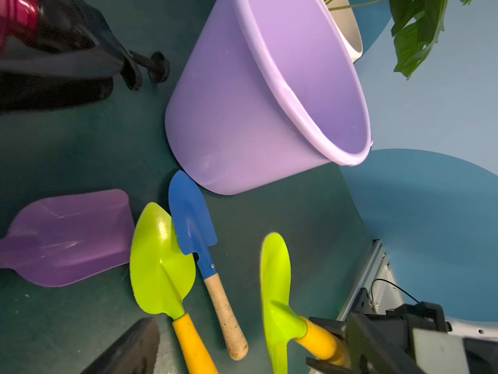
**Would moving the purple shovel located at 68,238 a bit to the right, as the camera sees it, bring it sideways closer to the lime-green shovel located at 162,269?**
yes

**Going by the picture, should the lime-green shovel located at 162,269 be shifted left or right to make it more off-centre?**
left

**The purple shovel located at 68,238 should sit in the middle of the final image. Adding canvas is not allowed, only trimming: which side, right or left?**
right

